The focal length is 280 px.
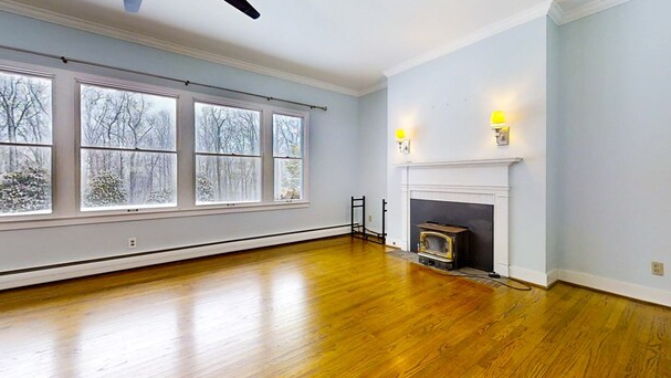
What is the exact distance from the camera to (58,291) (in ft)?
9.22

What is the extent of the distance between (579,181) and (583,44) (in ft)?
4.70

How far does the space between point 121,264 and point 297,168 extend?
2842mm

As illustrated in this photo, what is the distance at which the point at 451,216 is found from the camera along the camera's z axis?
376 centimetres

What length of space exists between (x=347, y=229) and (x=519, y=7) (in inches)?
166

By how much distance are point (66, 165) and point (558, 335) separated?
16.2 ft

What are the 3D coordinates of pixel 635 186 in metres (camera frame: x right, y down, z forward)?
(2.83, -0.03, 2.68)

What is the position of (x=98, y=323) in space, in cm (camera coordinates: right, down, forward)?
(-187, 106, 221)

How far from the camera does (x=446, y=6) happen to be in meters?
2.88

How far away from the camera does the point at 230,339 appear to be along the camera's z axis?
200cm

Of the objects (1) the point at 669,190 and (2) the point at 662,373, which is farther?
(1) the point at 669,190

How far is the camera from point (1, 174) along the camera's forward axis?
9.29ft

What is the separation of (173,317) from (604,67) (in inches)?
183

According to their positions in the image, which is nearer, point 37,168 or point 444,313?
point 444,313

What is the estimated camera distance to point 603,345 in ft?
6.43

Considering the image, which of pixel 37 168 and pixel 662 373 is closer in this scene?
pixel 662 373

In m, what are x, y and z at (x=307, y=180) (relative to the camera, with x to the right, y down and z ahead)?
(-0.50, -0.15, 5.08)

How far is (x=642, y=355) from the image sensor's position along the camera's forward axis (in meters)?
1.85

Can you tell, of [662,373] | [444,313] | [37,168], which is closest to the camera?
[662,373]

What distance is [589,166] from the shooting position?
293 centimetres

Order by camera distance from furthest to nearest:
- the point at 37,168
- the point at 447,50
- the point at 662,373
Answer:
the point at 447,50, the point at 37,168, the point at 662,373

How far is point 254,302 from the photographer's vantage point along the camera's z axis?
8.53 feet

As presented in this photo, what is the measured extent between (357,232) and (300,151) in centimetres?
195
